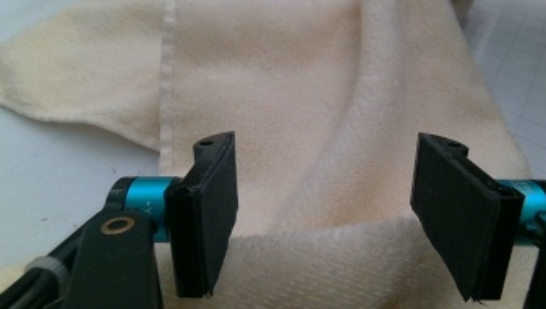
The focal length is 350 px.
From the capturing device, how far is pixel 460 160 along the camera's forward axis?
81 millimetres

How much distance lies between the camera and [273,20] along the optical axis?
0.233m

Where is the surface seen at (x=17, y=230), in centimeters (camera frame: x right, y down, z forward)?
(-12.3, 3.7, 17.6)

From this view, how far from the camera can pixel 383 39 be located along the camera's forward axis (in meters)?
0.210

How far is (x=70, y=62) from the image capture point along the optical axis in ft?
0.833

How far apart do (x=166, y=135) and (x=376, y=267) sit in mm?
144

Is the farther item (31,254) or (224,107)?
(224,107)

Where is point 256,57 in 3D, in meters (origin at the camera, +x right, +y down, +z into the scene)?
(-0.010, -0.063, 0.227)

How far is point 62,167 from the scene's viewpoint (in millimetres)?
199

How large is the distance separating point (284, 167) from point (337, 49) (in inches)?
3.83

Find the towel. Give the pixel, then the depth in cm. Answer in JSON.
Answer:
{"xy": [313, 70], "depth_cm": 22.6}

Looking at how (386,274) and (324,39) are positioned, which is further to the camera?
(324,39)

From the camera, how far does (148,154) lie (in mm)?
205

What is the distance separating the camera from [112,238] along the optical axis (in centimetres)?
6.5

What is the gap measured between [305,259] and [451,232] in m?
0.038

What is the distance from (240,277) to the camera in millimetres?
94

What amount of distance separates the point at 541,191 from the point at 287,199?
0.114 m

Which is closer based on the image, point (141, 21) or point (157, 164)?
point (157, 164)
